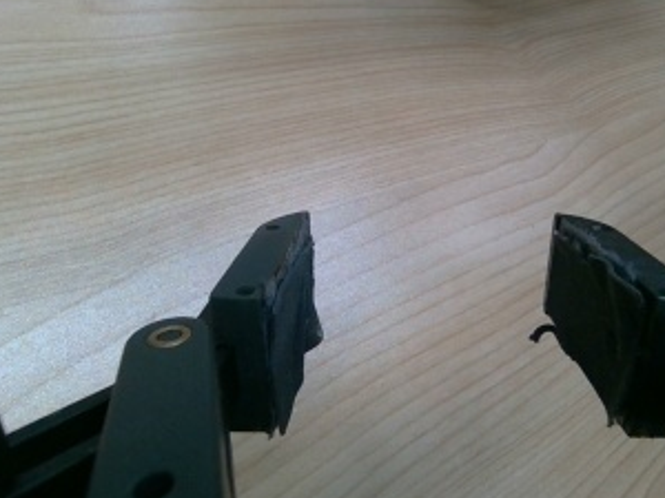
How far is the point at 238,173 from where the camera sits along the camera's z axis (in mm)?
155

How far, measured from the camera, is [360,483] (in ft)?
0.43

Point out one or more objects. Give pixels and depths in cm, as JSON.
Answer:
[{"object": "pale wooden desk", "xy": [136, 122], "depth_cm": 15.3}]

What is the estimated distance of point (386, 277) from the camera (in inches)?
6.07

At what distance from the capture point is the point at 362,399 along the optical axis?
5.45 inches

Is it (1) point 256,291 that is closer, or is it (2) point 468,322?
(1) point 256,291

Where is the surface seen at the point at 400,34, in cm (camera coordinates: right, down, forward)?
(2.8, -8.9, 19.6)

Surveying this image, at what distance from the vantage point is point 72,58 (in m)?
0.16

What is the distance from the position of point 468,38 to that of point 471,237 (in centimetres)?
9.8

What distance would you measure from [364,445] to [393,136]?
106 millimetres

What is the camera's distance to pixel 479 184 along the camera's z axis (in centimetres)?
17.8

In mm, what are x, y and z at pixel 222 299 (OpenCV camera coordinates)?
(-16, 8, 74)

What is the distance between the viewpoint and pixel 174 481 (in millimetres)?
50

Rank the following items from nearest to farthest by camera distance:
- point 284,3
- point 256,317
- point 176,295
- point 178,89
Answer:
1. point 256,317
2. point 176,295
3. point 178,89
4. point 284,3

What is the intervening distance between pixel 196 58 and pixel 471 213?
10.9 centimetres

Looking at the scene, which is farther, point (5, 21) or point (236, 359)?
point (5, 21)

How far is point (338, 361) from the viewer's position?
0.461 feet
